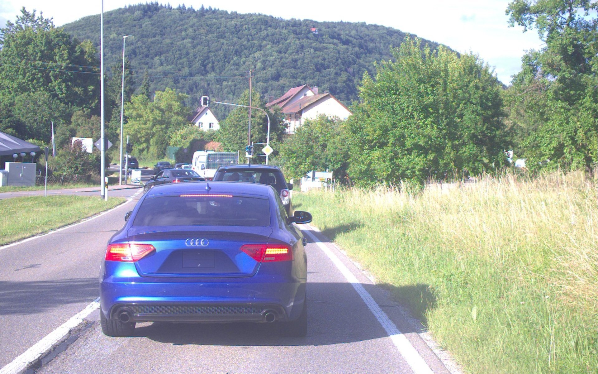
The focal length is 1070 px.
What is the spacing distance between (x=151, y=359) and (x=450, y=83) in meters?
34.0

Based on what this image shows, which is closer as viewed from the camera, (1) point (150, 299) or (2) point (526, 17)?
(1) point (150, 299)

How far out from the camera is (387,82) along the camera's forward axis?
42.8 m

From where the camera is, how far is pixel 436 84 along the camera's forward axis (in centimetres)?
4194

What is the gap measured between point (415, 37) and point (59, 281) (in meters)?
31.1

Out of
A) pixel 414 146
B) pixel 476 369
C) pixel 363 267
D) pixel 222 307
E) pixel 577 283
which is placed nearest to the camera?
pixel 476 369

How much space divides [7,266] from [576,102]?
81.8ft

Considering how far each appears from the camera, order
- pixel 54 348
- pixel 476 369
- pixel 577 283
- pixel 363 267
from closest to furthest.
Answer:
pixel 476 369
pixel 54 348
pixel 577 283
pixel 363 267

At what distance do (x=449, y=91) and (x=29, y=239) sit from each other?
22.3 meters

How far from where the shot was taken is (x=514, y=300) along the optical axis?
10.7 meters

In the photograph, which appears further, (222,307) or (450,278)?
(450,278)

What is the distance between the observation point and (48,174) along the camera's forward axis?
68949 mm

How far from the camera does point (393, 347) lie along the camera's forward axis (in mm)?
9288

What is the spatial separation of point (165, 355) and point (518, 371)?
9.43ft

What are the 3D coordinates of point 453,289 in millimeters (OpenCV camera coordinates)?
(1723, 1162, 11785)

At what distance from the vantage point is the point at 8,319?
1069 centimetres

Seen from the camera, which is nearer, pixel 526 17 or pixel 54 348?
pixel 54 348

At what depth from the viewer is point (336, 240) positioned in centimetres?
2291

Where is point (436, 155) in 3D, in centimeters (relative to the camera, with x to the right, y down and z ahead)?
(538, -105, 4109)

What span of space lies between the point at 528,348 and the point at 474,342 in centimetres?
50

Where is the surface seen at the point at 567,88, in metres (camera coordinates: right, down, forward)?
(9.03, -3.12, 35.62)

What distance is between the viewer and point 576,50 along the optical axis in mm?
37971

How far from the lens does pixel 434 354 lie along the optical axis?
8.91 metres
